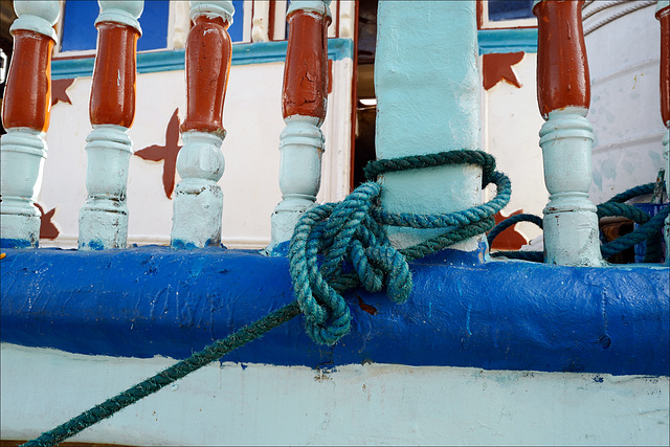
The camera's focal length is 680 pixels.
What's the z-distance of the coiled rope located at (602,210) from the camera (millimeters)? A rough figure will do.

1272 millimeters.

What's the z-distance of the red painted baluster top located at (206,73) from the camera (millimeters)? A rough figure will do.

1242 millimeters.

What's the z-distance of the light blue baluster base located at (570,190) from the camera (millimeters)? A rough figure will do.

1117 millimeters.

What's the z-distance of the rope knot located at (366,244) from the camera (millimeters)? A rough figure will do.

983 millimeters.

What's the z-distance of the surface at (109,332) from the camera (millimeters)? A rough figure will do.

1059 millimeters.

What's the z-distance of the surface at (18,103) from the camera (millimeters)? A rough figure will do.

1331 millimeters.

Where along the depth axis is the surface at (152,265), counting from the camera (millimeters)? A rough figure will do.

1072 millimeters.

